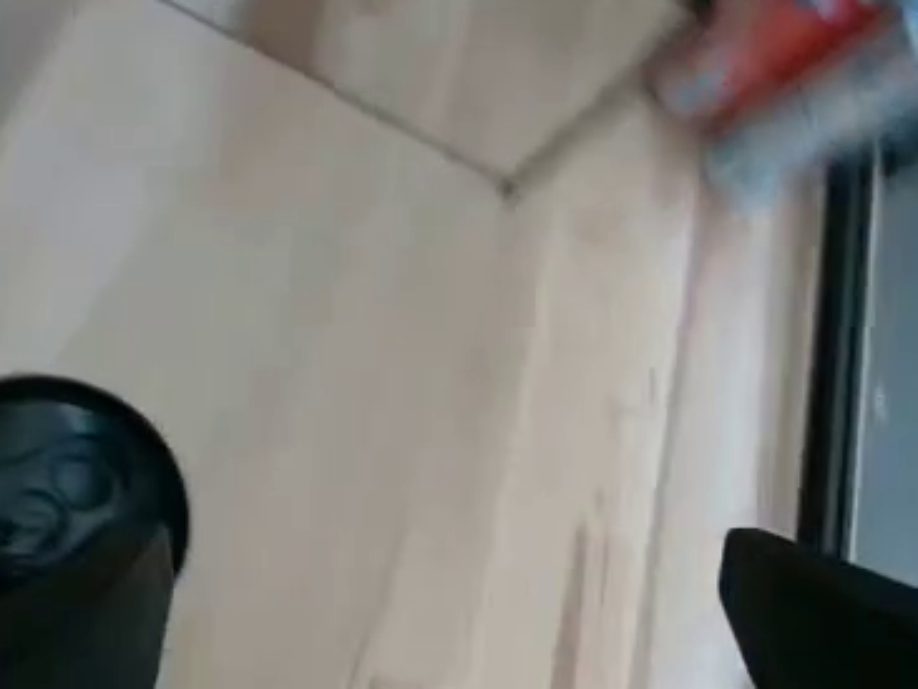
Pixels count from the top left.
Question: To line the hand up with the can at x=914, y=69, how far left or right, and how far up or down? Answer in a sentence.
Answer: Move 22.5 cm right and 7.5 cm up.

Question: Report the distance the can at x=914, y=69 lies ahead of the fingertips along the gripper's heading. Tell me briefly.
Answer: Something like 30.0 cm.

